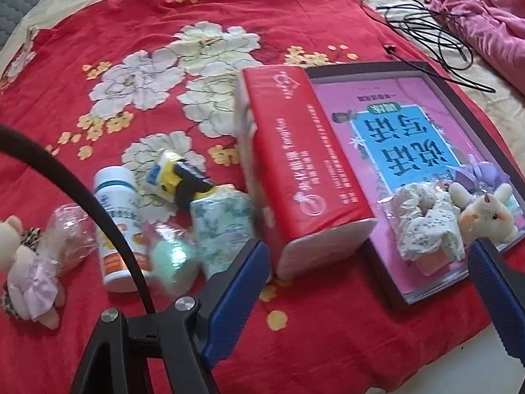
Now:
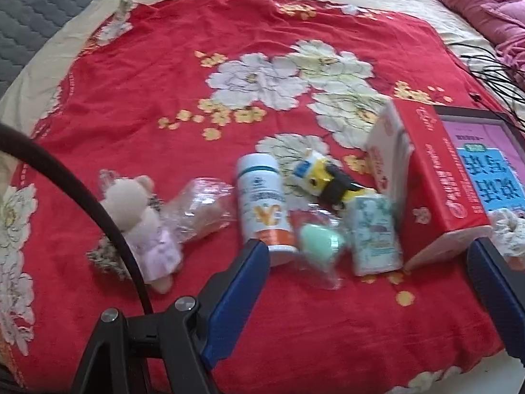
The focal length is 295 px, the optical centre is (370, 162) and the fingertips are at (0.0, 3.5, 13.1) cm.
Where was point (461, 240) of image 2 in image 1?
[334, 243]
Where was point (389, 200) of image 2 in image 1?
[245, 197]
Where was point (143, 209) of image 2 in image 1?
[16, 250]
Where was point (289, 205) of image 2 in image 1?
[146, 219]
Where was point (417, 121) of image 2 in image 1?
[273, 90]
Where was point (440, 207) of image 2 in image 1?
[286, 204]
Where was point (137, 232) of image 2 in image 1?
[13, 273]
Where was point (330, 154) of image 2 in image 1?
[192, 149]
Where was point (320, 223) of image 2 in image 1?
[162, 238]
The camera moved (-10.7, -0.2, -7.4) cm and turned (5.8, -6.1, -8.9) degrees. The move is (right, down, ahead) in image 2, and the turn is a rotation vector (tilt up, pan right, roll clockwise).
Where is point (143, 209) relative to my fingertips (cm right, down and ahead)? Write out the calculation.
Same point in image 1: (16, 250)
Lens distortion: too large to triangulate
Depth ≈ 19.3 cm
Right of the camera ≈ -19.3 cm
Down from the camera ≈ 4.0 cm
From the fingertips = (right, down, depth) − fingertips = (-19.3, 4.0, 19.3) − (0.0, 3.5, 13.1) = (-19.3, 0.5, 6.2) cm
Is that point where the fingertips would close? no
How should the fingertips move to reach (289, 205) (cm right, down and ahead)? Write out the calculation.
Same point in image 1: (146, 219)
Lens distortion: too large to triangulate
Depth ≈ 30.9 cm
Right of the camera ≈ -8.9 cm
Down from the camera ≈ 4.7 cm
From the fingertips = (right, down, depth) − fingertips = (-8.9, 4.7, 30.9) − (0.0, 3.5, 13.1) = (-8.9, 1.2, 17.8) cm
Is that point where the fingertips would close? no
